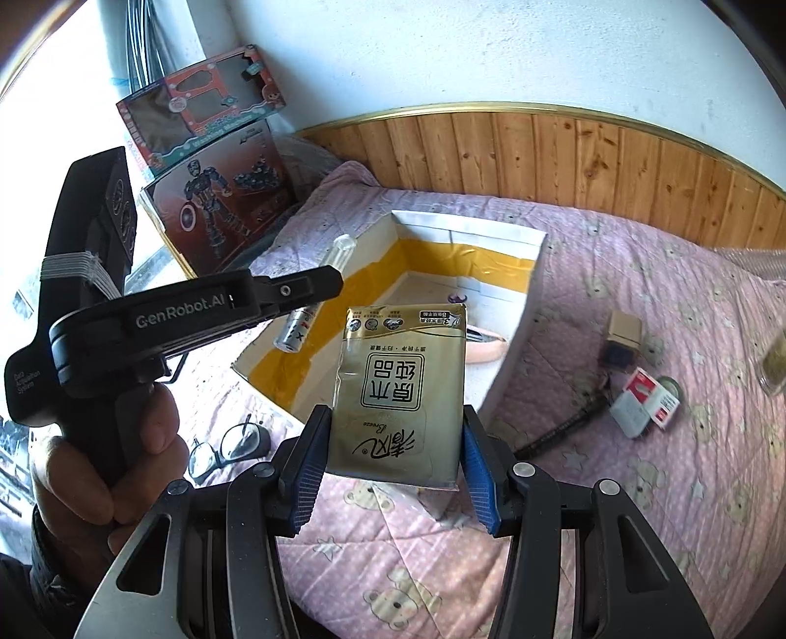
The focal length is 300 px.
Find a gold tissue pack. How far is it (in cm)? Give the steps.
Pixel: (399, 380)
Endpoints: (335, 385), (462, 397)
Span in pixels = sqrt((462 - 335)^2 + (397 - 385)^2) = 128 px
Real span: about 4.9 cm
Distance = focal length * real span / span in pixels = 300 * 4.9 / 128 = 11.5 cm
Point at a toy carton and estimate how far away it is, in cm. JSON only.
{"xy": [214, 205], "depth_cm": 65.3}
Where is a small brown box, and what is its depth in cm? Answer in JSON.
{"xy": [623, 334], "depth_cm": 27.0}
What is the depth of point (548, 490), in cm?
6.5
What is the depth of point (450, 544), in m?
0.222
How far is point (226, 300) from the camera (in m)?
0.092
